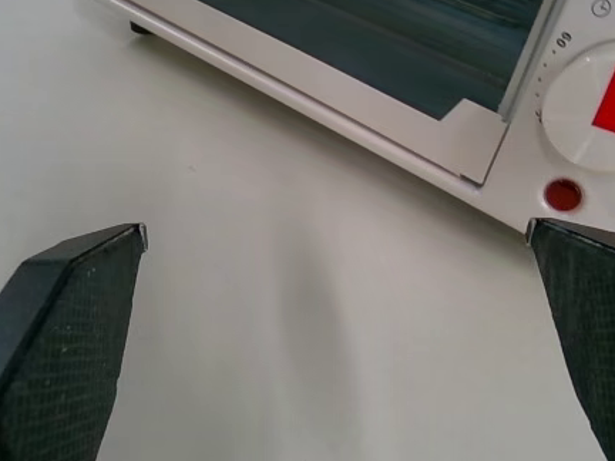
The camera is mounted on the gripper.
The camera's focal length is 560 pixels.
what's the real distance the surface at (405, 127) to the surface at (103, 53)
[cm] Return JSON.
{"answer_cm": 21.5}

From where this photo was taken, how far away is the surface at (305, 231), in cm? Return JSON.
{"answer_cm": 24.8}

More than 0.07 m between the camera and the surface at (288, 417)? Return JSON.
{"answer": true}

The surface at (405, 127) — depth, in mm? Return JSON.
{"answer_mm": 235}

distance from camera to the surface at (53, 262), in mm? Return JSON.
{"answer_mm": 76}

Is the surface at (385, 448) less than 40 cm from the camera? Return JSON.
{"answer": true}

